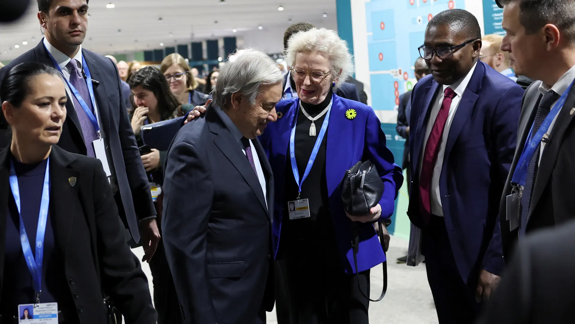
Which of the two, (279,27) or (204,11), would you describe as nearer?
(204,11)

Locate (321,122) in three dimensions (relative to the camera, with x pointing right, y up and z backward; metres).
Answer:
(0.16, 0.18, -2.60)

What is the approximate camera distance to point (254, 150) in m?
2.28

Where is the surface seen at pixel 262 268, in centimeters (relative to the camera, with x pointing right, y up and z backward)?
(-9, -40, -213)

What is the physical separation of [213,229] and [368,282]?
94cm

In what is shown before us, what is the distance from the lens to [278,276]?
8.81 ft

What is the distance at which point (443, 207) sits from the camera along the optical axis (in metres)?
2.40

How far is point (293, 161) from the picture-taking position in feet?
8.31

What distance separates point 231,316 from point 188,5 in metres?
15.4

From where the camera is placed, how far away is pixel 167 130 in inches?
133

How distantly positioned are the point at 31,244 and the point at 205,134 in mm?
687

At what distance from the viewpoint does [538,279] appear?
0.53 m

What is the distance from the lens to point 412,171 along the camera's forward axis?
8.66 feet

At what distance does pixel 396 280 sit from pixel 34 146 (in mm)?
3814

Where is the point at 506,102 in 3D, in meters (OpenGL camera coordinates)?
(0.90, 0.24, -2.31)

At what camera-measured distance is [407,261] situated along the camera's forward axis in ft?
9.05

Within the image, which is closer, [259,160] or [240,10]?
[259,160]

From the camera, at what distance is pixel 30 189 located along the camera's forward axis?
1.75 metres

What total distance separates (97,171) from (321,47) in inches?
45.9

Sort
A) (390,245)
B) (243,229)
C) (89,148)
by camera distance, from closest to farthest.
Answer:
(243,229) < (89,148) < (390,245)

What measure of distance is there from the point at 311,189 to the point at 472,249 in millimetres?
728

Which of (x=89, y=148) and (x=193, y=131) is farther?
(x=89, y=148)

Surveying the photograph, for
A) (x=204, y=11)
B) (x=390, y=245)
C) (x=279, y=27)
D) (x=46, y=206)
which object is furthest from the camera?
(x=279, y=27)
